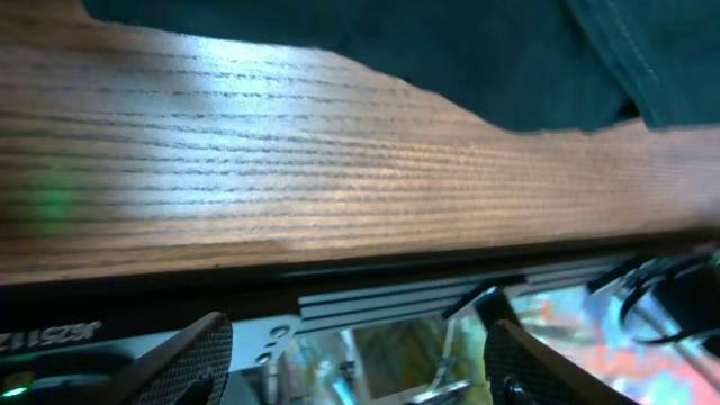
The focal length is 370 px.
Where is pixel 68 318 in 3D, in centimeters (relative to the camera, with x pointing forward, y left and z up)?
(12.7, 10.3, -4.1)

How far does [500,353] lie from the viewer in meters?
0.093

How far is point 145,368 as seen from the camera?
65mm

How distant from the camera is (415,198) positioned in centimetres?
16.3

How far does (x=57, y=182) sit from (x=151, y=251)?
46mm

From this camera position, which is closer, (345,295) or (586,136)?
(586,136)

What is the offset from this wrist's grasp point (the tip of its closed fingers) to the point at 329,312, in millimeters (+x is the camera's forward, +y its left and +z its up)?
(110, 17, -27)

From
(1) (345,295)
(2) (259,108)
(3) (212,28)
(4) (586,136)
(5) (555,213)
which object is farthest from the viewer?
(5) (555,213)

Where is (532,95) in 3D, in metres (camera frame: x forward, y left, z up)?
(0.130, -0.061, 0.039)

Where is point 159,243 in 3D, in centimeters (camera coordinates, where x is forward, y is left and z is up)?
(13.7, 7.6, -1.5)

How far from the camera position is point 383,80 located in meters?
0.105

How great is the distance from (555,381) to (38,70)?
12.2cm

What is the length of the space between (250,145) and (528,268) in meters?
0.223

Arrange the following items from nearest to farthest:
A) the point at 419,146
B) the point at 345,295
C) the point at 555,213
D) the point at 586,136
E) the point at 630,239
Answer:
the point at 419,146, the point at 586,136, the point at 345,295, the point at 555,213, the point at 630,239

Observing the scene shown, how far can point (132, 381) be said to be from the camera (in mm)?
61

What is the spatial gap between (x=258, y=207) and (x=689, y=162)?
0.828ft

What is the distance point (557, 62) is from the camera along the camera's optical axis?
0.394ft

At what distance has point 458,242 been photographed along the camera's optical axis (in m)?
0.216

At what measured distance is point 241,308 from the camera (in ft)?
0.506

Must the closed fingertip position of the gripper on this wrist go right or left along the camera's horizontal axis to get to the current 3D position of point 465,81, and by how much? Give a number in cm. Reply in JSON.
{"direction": "right", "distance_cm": 3.4}

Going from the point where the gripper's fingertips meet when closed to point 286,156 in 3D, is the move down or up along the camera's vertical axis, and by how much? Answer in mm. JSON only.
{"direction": "up", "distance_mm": 49}

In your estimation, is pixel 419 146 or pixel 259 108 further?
pixel 419 146

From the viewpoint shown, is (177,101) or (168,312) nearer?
(177,101)

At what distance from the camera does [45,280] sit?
0.135 meters

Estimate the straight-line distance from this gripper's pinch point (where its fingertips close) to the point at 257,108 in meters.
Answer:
0.066

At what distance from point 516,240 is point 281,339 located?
16.0cm

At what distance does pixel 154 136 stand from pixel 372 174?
0.243 feet
